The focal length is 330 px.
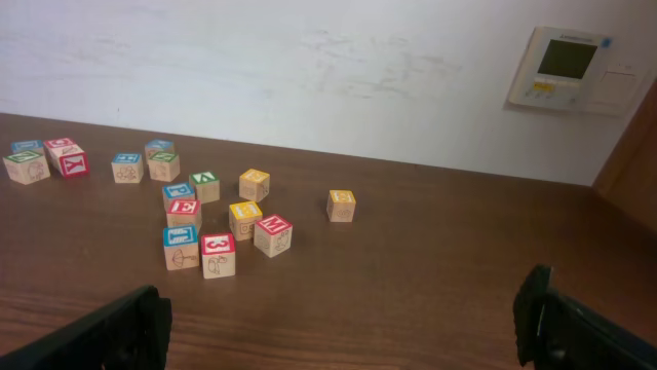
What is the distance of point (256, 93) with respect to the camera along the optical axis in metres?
0.58

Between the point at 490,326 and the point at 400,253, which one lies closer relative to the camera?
the point at 490,326

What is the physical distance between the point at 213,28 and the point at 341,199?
0.35 m

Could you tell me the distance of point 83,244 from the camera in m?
0.34

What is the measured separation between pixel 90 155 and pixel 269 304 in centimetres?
38.9

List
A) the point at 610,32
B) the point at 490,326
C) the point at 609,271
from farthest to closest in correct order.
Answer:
the point at 610,32 → the point at 609,271 → the point at 490,326

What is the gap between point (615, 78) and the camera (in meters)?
0.56

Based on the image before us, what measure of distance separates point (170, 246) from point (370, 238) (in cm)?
22.5

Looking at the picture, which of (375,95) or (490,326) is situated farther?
(375,95)

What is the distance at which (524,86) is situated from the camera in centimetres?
56.2

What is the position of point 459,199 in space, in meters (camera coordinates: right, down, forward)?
(0.217, 0.026, 0.538)

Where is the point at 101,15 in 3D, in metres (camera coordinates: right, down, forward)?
(-0.354, -0.265, 0.519)

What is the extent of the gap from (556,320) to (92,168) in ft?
1.81

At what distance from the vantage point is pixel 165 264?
13.02 inches

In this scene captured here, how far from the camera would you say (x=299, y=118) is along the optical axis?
23.65 inches

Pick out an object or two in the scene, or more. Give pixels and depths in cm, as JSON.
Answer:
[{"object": "pale wall", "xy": [307, 71], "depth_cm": 56.1}, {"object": "wall control panel", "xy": [570, 67], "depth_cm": 54.6}]

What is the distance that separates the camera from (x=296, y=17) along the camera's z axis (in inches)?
20.56

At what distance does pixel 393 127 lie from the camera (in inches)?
23.98
